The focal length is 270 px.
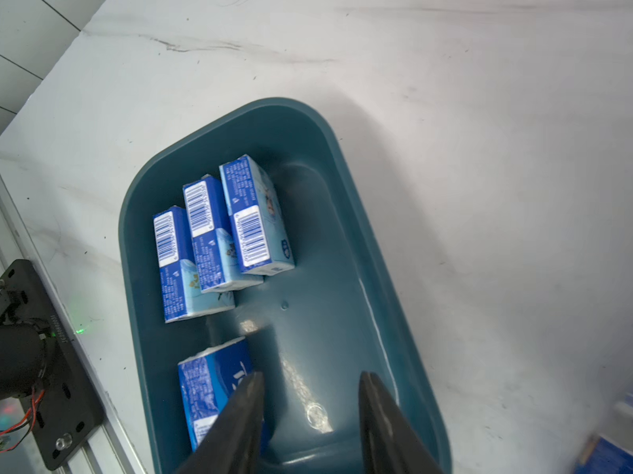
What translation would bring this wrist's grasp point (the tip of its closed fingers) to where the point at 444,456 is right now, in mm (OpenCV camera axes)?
(61, 45, 30)

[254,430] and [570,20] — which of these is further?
[570,20]

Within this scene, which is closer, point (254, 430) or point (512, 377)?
point (254, 430)

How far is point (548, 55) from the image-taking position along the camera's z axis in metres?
0.197

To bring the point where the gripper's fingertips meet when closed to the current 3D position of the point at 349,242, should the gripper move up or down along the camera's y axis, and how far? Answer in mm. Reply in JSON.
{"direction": "up", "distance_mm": 47}

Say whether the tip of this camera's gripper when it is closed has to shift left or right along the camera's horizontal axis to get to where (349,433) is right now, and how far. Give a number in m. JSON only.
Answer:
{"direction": "right", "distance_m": 0.025}

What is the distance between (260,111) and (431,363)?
7.78 inches

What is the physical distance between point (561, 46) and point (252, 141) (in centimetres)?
23.4

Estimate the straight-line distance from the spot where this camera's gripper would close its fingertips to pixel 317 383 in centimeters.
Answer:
11.9

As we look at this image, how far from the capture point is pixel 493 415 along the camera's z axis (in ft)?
0.569

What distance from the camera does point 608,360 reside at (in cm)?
16.4

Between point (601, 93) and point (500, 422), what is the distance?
217mm

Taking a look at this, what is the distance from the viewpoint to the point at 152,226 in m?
0.205

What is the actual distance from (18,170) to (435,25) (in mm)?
490

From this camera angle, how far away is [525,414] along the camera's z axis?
0.557 ft

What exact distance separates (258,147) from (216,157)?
0.033 metres

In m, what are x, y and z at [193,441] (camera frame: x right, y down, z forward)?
(-0.078, 0.120, 0.166)

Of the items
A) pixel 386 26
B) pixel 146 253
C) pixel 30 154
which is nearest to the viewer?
pixel 146 253

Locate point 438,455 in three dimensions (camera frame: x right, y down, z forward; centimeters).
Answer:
(5.7, 9.6, 12.6)

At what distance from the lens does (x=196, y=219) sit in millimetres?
187

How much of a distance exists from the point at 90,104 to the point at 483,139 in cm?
41.5

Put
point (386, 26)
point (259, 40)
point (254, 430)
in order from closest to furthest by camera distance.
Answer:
point (254, 430) < point (386, 26) < point (259, 40)

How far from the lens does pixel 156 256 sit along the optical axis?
0.661 feet

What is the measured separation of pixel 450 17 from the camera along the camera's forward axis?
218 millimetres

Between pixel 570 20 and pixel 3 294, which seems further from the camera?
pixel 3 294

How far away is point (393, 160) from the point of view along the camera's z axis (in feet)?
0.695

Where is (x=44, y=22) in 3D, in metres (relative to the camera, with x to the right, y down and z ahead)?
(-0.342, -0.252, 0.326)
